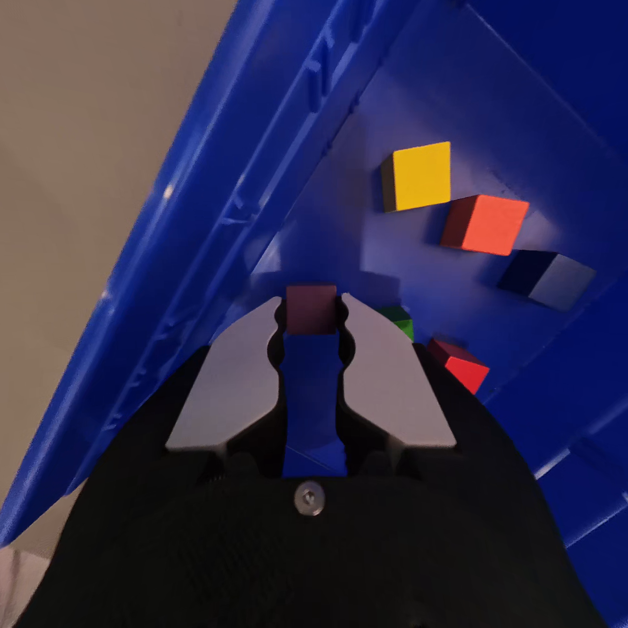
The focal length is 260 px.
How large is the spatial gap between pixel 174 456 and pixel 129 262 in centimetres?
4.6

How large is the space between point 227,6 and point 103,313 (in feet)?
0.515

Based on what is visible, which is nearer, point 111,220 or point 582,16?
point 582,16

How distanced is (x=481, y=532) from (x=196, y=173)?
0.289 feet

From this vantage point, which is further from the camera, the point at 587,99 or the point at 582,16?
the point at 587,99

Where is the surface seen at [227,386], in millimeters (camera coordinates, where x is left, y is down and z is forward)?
(26, 22, 79)

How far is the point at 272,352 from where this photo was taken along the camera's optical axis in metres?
0.100

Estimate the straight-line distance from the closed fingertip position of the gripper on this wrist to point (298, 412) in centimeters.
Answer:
9.0

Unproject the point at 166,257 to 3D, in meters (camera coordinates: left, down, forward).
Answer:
(0.038, -0.014, 0.067)

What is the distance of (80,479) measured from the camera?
115 mm

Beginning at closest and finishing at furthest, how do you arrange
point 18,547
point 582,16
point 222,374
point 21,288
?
point 222,374 < point 582,16 < point 21,288 < point 18,547

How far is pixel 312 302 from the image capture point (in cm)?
12.9

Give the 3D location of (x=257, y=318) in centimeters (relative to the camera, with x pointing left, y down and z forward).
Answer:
(2.3, 0.2, 11.0)

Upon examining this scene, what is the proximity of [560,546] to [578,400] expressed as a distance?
0.457ft

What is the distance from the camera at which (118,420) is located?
109 millimetres

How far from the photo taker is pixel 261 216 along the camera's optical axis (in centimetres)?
10.8

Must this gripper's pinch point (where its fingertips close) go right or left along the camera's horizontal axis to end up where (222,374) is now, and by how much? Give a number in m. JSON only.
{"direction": "left", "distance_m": 0.027}

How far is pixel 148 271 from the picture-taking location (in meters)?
0.064

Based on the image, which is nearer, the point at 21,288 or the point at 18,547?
the point at 21,288

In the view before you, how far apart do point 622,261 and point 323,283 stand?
18.0cm

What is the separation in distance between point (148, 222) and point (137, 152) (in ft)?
0.407

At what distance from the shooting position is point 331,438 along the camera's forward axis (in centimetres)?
19.7

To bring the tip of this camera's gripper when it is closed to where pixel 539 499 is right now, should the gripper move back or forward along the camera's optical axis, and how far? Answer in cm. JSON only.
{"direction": "back", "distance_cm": 9.2}

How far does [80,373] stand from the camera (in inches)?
2.66

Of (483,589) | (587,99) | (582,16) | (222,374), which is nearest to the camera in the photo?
(483,589)

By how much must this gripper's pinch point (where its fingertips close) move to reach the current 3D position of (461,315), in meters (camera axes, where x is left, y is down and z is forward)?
(-0.094, 0.007, 0.022)

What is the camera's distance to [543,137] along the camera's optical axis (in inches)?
5.39
